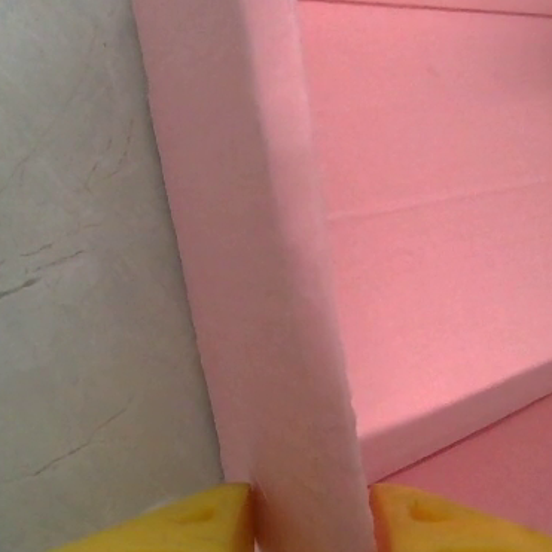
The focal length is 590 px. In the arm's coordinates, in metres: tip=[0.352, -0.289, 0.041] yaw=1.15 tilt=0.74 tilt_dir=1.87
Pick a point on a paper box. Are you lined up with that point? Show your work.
Paper box: at (481, 281)
Going straight down, the gripper lands at: (247, 483)
Gap right in the image ~ 0.063 m
Gap up in the image ~ 0.039 m
Image right, in the arm's axes = (cos(yaw), sin(yaw)) = (cos(1.15), sin(1.15)) = (0.408, 0.913)
Image up, in the arm's axes = (-sin(yaw), cos(yaw)) = (-0.913, 0.408)
Move = gap right * image right + gap up * image up = 0.063 * (0.408, 0.913) + 0.039 * (-0.913, 0.408) = (-0.010, 0.073) m
New position = tip + move = (0.352, -0.289) + (-0.010, 0.073) = (0.342, -0.216) m
Distance to move = sqrt((-0.010)**2 + 0.073**2) = 0.074 m
Lined up (within 0.02 m)? 0.074 >= 0.02, so no
